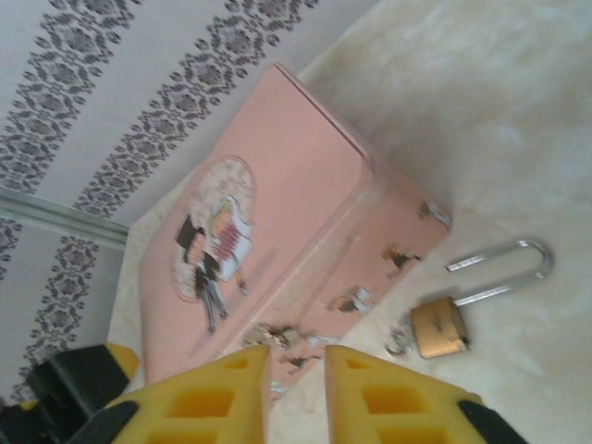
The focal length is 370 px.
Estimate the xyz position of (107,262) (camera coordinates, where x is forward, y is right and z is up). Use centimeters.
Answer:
(74.2, -38.6, -7.4)

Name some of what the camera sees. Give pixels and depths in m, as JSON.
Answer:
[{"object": "padlock", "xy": [438, 326], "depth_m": 0.201}, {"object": "key", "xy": [399, 339], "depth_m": 0.230}, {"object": "pink tin", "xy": [277, 203], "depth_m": 0.222}]

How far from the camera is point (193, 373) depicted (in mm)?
74

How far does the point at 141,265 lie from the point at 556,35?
38.1cm

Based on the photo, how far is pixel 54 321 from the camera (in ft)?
2.098

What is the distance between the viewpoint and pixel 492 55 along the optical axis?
24.4 centimetres

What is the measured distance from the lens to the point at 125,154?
0.573m

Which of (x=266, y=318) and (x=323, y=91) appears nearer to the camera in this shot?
(x=266, y=318)

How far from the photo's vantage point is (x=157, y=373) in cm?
27.2

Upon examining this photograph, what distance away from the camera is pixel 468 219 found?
221 mm

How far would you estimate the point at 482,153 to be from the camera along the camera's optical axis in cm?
22.8

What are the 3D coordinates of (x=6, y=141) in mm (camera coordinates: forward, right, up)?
(540, -434, 126)

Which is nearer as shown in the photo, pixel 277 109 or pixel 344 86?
pixel 277 109

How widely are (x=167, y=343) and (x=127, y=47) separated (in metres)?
0.340

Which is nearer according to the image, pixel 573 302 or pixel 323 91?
pixel 573 302

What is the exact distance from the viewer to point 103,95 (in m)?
0.472

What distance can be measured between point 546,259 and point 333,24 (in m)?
0.327

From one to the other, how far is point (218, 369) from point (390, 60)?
1.027 feet
